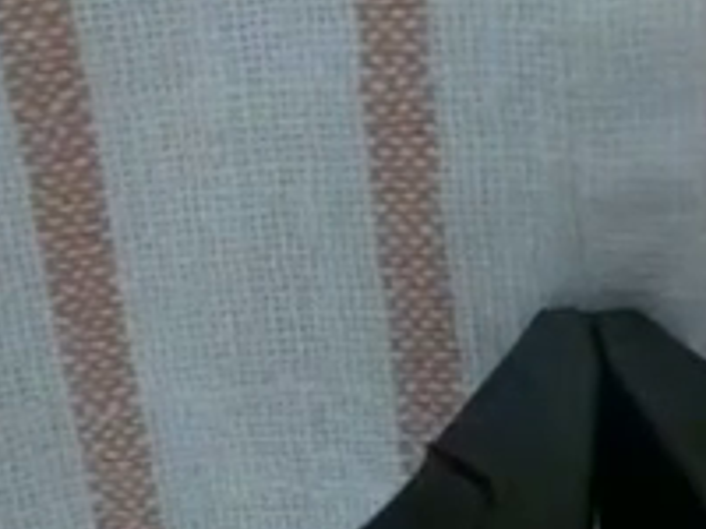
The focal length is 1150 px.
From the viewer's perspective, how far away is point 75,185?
0.368ft

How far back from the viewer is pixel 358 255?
0.109m

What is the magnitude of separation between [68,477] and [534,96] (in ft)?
0.206

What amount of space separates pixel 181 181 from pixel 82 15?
0.057ft

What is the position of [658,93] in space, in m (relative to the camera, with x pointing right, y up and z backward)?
(0.027, 0.015, -0.096)

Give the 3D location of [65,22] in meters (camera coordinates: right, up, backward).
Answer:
(-0.026, 0.022, -0.106)

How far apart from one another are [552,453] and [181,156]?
0.162 ft

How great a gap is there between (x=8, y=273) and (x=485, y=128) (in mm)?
50

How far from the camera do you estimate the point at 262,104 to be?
105mm

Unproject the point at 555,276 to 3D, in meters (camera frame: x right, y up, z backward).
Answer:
(0.019, -0.001, -0.104)

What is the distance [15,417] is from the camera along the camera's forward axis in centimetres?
12.3

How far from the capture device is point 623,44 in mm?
95

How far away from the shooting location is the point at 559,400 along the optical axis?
84mm

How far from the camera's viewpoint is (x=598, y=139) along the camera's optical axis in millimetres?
99

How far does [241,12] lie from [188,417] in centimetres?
4.2

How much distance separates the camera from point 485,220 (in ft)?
0.342

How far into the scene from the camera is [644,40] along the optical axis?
0.310 feet

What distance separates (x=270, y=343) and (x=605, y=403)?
38 millimetres
